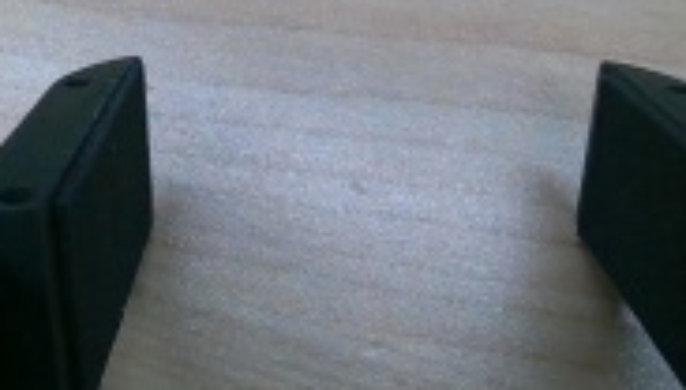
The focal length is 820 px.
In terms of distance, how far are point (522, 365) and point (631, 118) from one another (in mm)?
38

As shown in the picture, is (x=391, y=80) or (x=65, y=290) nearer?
(x=65, y=290)

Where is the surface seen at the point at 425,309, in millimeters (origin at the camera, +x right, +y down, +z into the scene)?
(11, 15, 113)

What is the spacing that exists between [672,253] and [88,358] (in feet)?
0.185

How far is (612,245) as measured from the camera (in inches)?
3.78

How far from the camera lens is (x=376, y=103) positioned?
0.123 metres

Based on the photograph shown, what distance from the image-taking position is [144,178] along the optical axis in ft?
0.332

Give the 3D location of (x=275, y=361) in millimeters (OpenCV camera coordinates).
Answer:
(-9, 21, 109)

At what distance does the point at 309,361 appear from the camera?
10.9 centimetres

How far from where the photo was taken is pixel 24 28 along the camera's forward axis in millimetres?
123

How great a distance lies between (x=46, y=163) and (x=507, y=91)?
0.248 feet

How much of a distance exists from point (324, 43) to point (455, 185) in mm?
30

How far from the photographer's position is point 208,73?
12.3cm

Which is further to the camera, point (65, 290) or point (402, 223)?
point (402, 223)

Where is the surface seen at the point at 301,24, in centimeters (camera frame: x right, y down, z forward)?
(-0.7, -2.7, 12.7)

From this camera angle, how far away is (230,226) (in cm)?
11.5

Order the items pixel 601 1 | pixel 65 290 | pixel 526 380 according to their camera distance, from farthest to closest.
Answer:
pixel 601 1 → pixel 526 380 → pixel 65 290

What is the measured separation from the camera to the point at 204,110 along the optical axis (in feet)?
0.396

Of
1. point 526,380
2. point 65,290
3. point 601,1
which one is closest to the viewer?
point 65,290

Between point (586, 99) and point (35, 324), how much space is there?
89mm

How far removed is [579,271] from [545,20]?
0.041m

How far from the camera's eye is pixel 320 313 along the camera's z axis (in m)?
0.111

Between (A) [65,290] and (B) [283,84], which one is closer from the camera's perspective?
(A) [65,290]
